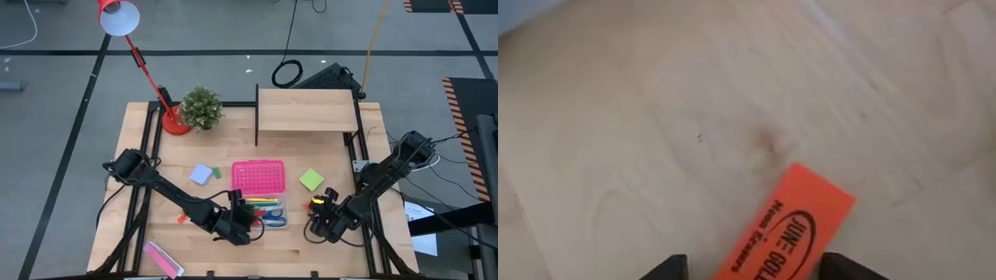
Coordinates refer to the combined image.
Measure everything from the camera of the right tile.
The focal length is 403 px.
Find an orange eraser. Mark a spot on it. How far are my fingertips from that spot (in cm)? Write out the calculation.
Where the fingertips would meet: pixel (754, 269), depth ≈ 10.9 cm
Orange eraser: pixel (775, 254), depth ≈ 10.3 cm
Ahead = object depth - fingertip depth = 10.3 - 10.9 = -0.6 cm
Right of the fingertips ≈ 0.5 cm
Down from the fingertips ≈ -0.5 cm
Distance = √(ahead² + right² + down²) = √((-0.6)² + 0.5² + (-0.5)²) = 0.9 cm
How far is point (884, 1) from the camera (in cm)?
12.0
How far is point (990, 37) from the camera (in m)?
0.12
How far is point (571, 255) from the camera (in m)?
0.11
